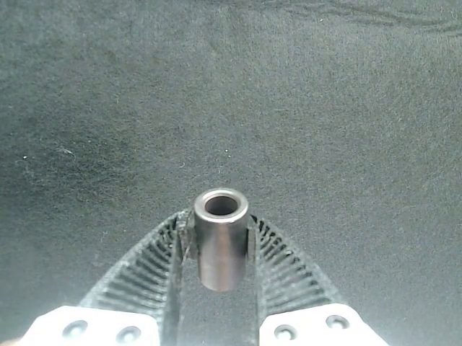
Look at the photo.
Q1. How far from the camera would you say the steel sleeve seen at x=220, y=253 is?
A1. Roughly 11.8 centimeters from the viewpoint.

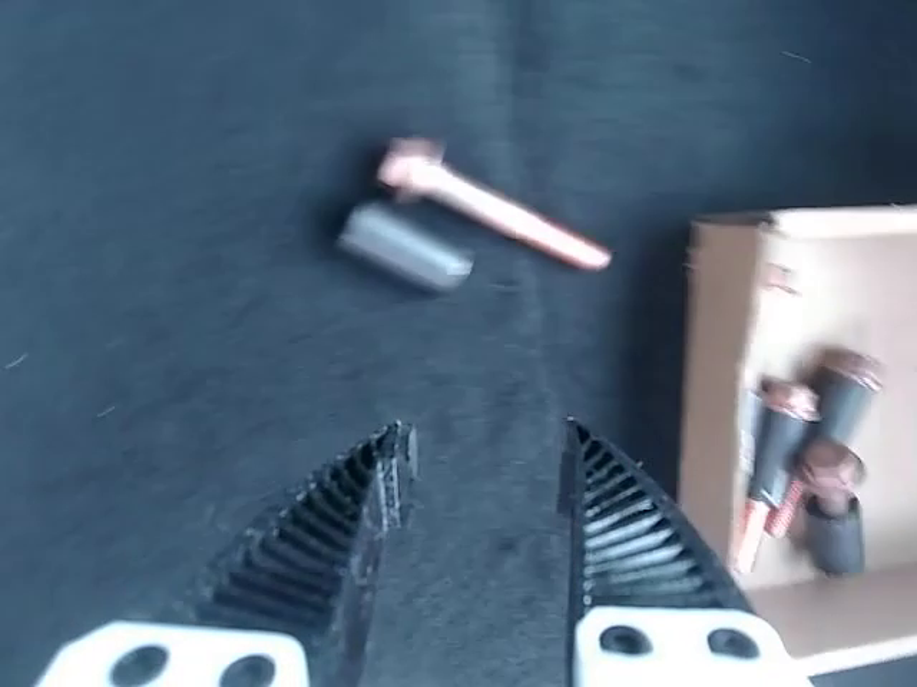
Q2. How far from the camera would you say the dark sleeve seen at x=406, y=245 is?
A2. Roughly 19.5 centimeters from the viewpoint.

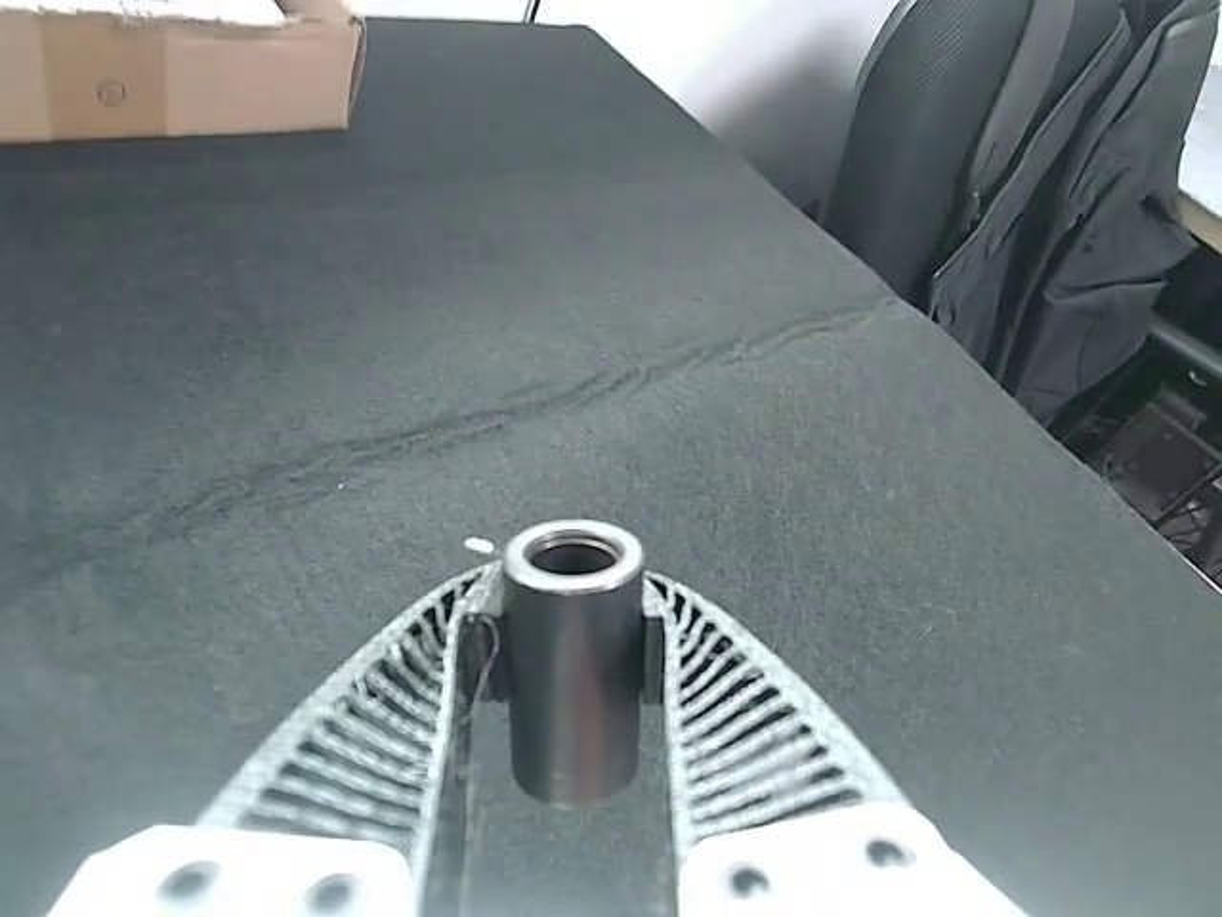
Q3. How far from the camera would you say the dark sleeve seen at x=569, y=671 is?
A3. Roughly 12.0 centimeters from the viewpoint.

